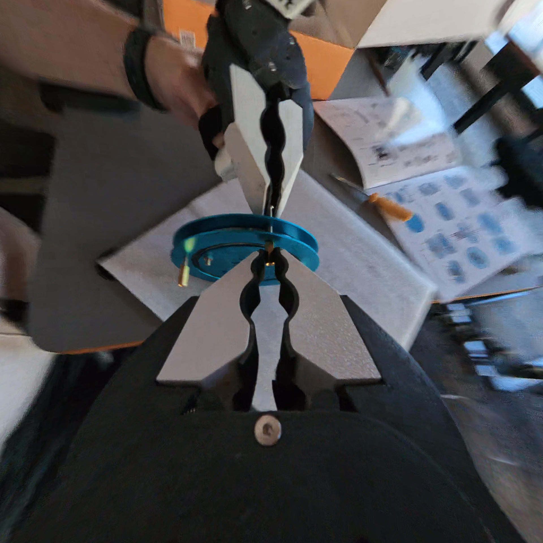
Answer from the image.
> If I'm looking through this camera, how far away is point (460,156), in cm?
50.7 cm.
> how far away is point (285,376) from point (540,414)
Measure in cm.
174.7 cm.
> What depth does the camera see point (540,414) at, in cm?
115.4 cm.
